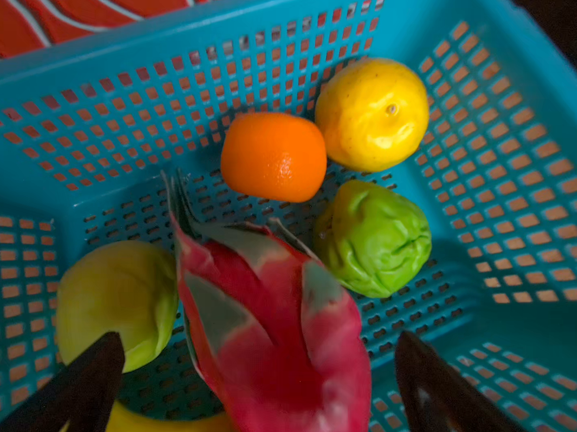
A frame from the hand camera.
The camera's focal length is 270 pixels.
Q1. Reading the photo as a north-up map, which of the yellow round fruit located at 371,114 or the dragon fruit located at 265,322 would you reach first when walking in from its southern edge?
Options: the dragon fruit | the yellow round fruit
A1. the dragon fruit

Q2. Which way, left or right, would the yellow round fruit located at 371,114 travel in the picture if someone kicked it straight away from the dragon fruit located at 265,322?
Options: left | right
A2. right

Q3. If this photo were flipped top-to-bottom, would the yellow round fruit located at 371,114 appear to the left or right of the dragon fruit located at 265,322?
Options: right | left
A3. right

